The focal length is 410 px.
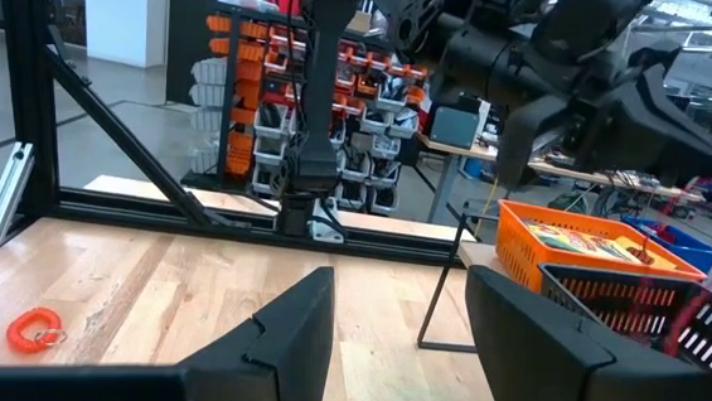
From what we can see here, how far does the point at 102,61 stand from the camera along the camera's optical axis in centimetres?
517.2

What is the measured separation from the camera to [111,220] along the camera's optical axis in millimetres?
601

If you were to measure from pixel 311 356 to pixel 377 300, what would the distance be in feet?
1.658

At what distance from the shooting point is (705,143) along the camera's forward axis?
240mm

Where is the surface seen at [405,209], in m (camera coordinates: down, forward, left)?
(0.076, 3.183, -0.382)

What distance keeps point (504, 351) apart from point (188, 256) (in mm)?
558

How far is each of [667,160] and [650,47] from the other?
0.340ft

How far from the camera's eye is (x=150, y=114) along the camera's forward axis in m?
4.122

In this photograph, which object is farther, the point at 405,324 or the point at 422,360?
the point at 405,324

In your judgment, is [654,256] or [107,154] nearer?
[654,256]

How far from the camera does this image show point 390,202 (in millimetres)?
2420

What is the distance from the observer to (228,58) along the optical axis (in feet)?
8.054

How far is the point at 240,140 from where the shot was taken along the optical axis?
8.393 feet

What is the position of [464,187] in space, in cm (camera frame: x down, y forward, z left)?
(-12.1, 381.4, -101.2)

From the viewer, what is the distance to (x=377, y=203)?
2.410 metres

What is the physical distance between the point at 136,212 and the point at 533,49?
0.579 m

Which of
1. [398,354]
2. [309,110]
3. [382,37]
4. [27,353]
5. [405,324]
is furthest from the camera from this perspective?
[382,37]

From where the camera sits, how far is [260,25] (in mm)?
2337

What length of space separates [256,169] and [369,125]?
0.667 metres

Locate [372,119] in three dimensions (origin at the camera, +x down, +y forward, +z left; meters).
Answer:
(-0.440, 2.235, -0.089)

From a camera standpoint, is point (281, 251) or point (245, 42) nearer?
point (281, 251)

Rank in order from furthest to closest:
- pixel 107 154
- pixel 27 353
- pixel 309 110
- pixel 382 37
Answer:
pixel 107 154, pixel 382 37, pixel 309 110, pixel 27 353

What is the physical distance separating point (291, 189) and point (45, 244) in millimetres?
329
